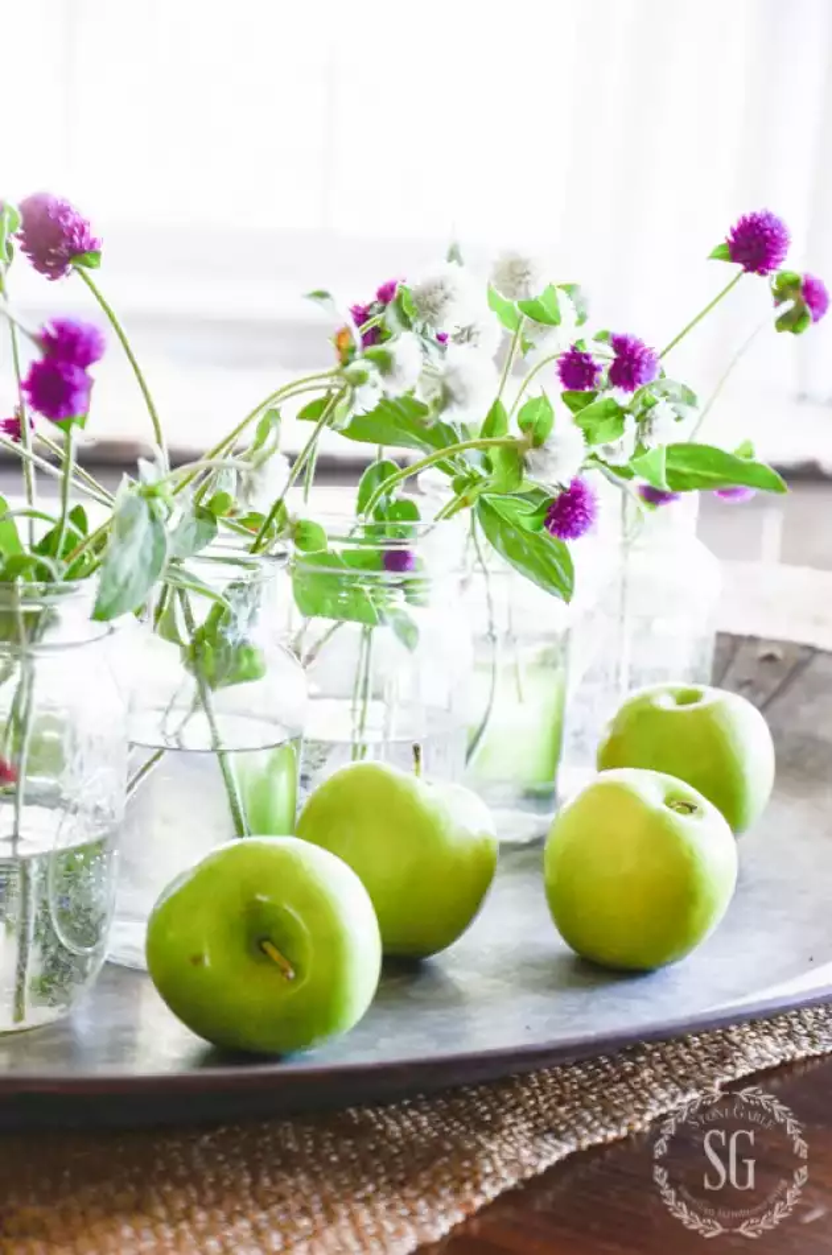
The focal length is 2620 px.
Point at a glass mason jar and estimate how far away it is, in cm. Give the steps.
Position in the image: (205, 729)
Endpoints: (141, 966), (248, 554)
Span in the image = sqrt((248 - 141)**2 + (966 - 554)**2) = 426 px
Actual span ~ 15.9 cm
Depth = focal length * actual span / span in the image = 2620 * 15.9 / 426 = 97.8 cm
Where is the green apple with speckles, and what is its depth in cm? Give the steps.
Position in the image: (266, 945)
Endpoints: (147, 942), (379, 950)
Span in the image = sqrt((379 - 147)**2 + (950 - 942)**2) = 232 px
Actual span ~ 7.9 cm
Depth = focal length * actual span / span in the image = 2620 * 7.9 / 232 = 89.2 cm
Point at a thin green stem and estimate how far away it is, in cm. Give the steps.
Position in the image: (215, 735)
Endpoints: (181, 590), (244, 836)
Span in the image = sqrt((244 - 181)**2 + (836 - 590)**2) = 254 px
Actual span ~ 9.5 cm
Depth = focal length * actual span / span in the image = 2620 * 9.5 / 254 = 98.0 cm
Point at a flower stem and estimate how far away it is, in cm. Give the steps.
Position in the image: (131, 358)
Endpoints: (81, 265), (168, 463)
Span in the image = sqrt((168 - 81)**2 + (463 - 265)**2) = 216 px
Actual span ~ 7.4 cm
Depth = focal length * actual span / span in the image = 2620 * 7.4 / 216 = 89.8 cm
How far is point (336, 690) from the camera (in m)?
1.083
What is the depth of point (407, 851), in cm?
98.9
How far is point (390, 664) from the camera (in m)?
1.075
